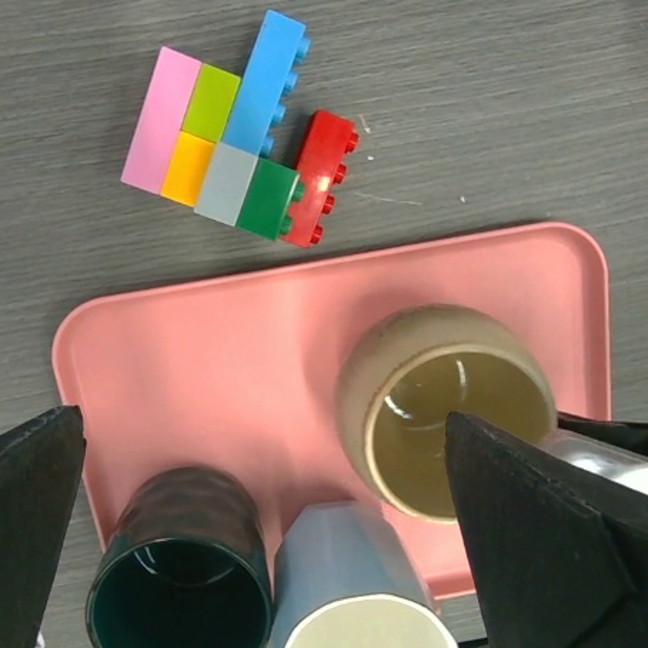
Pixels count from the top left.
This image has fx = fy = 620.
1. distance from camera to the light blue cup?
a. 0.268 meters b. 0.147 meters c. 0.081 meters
a
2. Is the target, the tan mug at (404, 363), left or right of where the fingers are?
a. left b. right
b
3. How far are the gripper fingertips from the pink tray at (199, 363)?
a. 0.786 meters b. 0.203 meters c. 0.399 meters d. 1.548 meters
b
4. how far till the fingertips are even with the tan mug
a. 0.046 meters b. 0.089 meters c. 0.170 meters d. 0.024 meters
b
